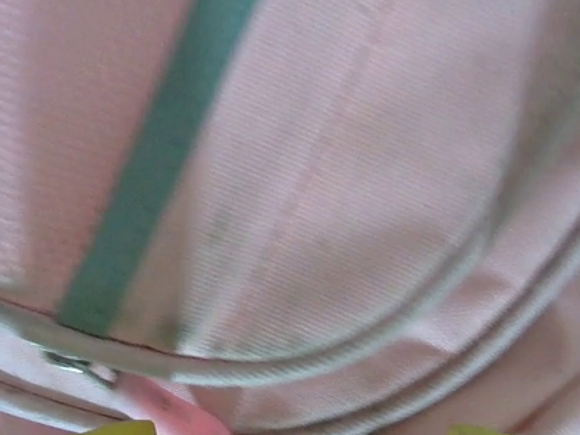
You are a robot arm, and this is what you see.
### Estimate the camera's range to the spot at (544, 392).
Around 11.7 centimetres

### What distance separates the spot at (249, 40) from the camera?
Around 9.3 centimetres

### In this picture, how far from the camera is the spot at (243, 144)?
Around 9.5 centimetres

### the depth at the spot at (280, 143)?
Around 9.5 centimetres

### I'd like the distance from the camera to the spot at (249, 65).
Around 9.4 centimetres

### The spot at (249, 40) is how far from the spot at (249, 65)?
Around 0.4 centimetres

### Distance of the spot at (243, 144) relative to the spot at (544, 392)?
Around 8.5 centimetres

